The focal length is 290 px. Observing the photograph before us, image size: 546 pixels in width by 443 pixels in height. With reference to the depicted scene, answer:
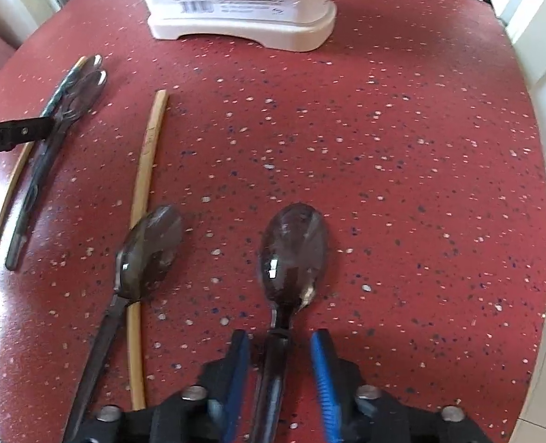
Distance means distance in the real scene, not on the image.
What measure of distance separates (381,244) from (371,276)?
0.057 ft

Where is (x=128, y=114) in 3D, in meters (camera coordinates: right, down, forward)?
(-0.101, -0.079, 0.175)

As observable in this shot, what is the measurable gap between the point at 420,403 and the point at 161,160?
195 mm

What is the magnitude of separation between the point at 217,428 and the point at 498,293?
16.0 cm

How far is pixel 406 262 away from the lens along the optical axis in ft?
0.434

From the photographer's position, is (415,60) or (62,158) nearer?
(62,158)

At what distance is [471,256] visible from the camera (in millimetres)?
131

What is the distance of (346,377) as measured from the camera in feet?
0.262

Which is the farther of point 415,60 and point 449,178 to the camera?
point 415,60

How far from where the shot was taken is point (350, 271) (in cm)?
13.2

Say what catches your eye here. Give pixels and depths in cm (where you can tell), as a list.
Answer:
- dark spoon (287, 286): 12.3 cm
- rack (240, 12)
- red table (403, 161): 15.2 cm

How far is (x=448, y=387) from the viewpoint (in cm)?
10.8

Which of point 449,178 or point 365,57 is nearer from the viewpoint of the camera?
point 449,178

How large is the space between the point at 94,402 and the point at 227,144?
16.5cm

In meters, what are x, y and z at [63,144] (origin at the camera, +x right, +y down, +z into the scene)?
(-0.160, -0.067, 0.172)

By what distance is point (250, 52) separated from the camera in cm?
19.0

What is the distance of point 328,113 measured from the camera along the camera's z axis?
16.5 centimetres

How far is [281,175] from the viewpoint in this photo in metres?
0.151
